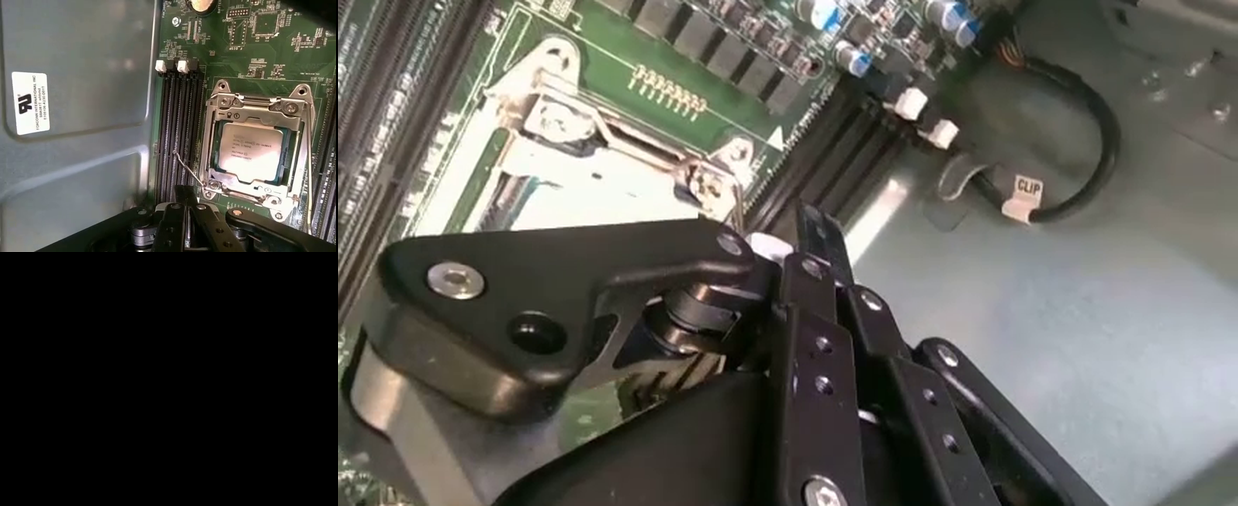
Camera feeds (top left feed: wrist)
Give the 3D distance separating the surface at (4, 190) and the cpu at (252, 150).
Approximately 15.2 cm.
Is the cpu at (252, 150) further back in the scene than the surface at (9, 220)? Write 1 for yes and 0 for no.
1
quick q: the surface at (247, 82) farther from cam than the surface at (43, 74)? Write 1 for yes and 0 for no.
1
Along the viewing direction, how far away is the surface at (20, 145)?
Approximately 10.1 cm.
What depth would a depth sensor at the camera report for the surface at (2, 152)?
Approximately 9.5 cm.
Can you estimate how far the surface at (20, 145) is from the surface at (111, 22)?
Approximately 9.5 cm.
